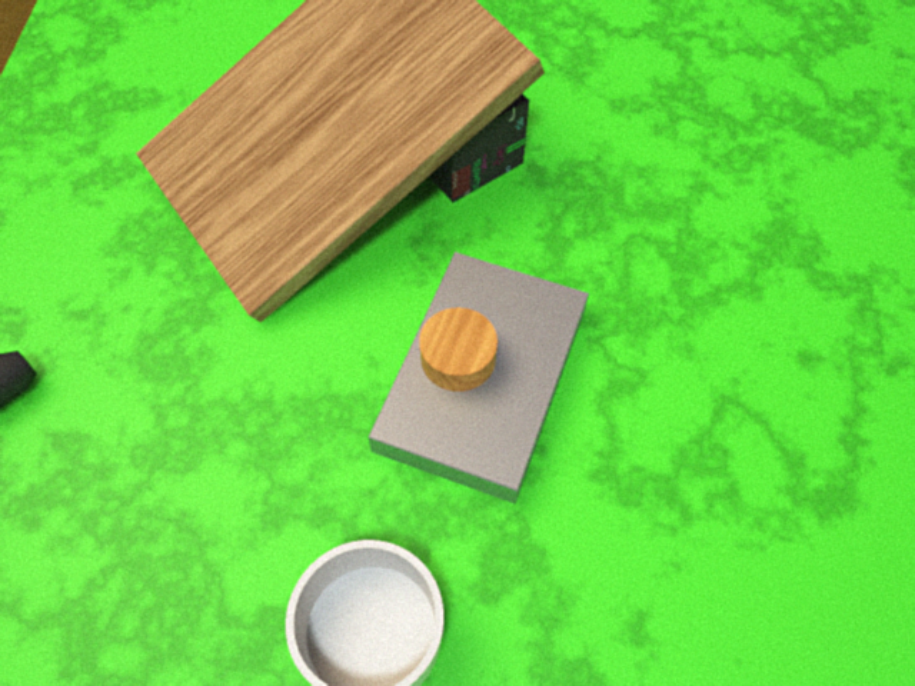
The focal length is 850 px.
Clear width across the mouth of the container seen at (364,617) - 48 mm
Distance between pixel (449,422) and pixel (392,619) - 78 mm
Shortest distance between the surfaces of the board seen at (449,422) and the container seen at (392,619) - 40 mm
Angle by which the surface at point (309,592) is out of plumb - 2°
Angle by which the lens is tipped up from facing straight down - 30°
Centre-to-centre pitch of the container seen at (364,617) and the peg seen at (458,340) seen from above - 113 mm
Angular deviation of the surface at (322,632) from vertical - 90°
